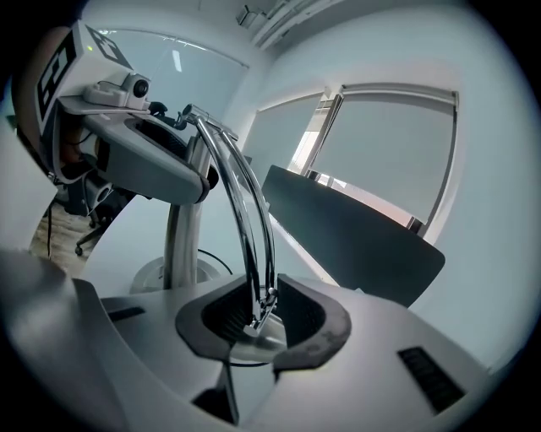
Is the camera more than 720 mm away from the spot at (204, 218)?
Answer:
no
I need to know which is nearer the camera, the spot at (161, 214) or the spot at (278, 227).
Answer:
the spot at (161, 214)
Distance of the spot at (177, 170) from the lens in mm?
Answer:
around 65 mm
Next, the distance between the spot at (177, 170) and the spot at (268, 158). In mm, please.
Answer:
around 1198 mm
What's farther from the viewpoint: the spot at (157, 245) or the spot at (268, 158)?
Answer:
the spot at (268, 158)
